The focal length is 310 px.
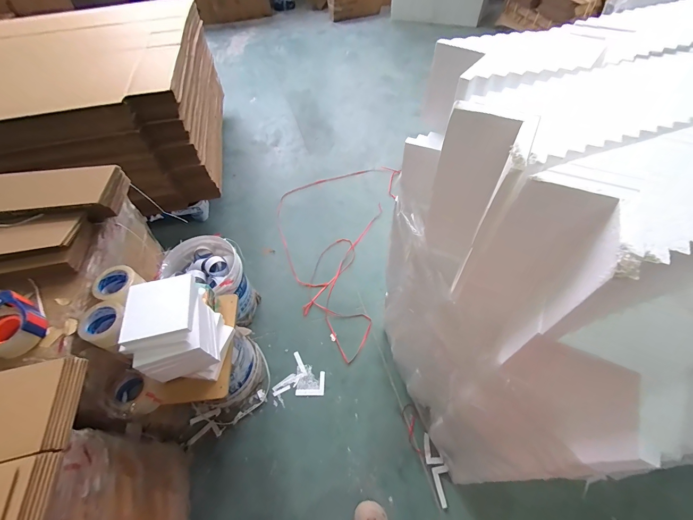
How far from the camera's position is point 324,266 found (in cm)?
175.3

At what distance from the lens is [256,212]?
2.03 metres

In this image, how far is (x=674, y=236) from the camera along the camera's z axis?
0.993 feet

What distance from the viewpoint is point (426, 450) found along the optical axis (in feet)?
4.04

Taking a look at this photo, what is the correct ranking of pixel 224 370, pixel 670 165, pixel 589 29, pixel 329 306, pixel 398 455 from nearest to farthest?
pixel 670 165, pixel 589 29, pixel 224 370, pixel 398 455, pixel 329 306

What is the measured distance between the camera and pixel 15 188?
0.94 metres

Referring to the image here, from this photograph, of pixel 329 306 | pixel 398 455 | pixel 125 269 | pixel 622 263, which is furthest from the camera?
pixel 329 306

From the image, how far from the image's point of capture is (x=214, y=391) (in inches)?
38.84

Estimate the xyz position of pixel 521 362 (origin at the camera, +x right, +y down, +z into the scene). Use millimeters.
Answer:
(270, 159, 485)

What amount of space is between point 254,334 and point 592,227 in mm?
1407

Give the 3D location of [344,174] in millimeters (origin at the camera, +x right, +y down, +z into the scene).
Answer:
(-13, -601, 2192)

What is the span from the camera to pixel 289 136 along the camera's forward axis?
7.839ft

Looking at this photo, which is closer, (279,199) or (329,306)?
(329,306)

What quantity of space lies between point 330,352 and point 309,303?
27.8 centimetres

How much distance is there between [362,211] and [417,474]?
137.7cm

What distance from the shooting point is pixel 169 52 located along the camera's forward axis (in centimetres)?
146.7

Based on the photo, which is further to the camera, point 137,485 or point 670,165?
point 137,485

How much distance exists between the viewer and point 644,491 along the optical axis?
3.820 ft

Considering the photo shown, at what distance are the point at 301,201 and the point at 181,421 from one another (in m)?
1.35

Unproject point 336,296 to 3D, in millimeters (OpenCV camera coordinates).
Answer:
(-54, 188, 1620)

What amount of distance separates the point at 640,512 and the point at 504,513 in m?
0.47

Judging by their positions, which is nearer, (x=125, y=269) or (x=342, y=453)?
(x=125, y=269)

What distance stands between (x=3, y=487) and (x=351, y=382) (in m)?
1.07
